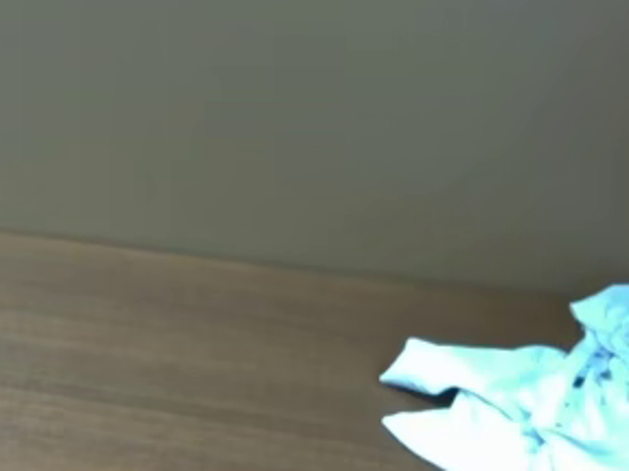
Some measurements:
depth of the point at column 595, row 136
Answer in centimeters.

I'd say 60.5cm.

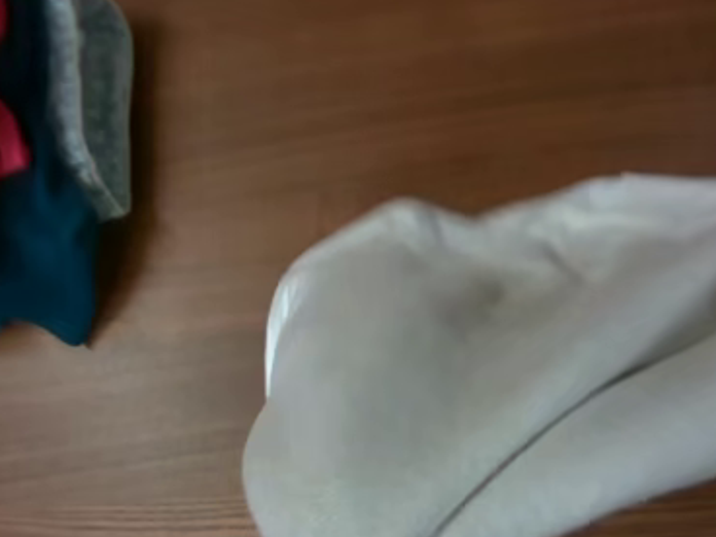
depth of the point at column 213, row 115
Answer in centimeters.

I'd say 50.4cm.

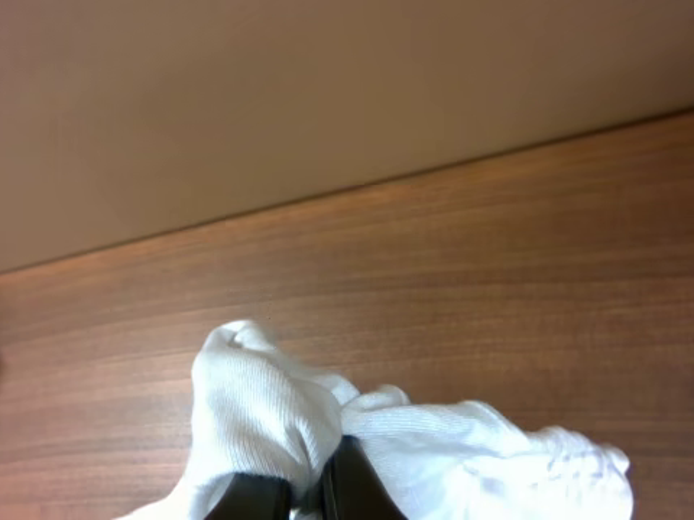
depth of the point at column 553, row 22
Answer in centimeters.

I'd say 29.0cm.

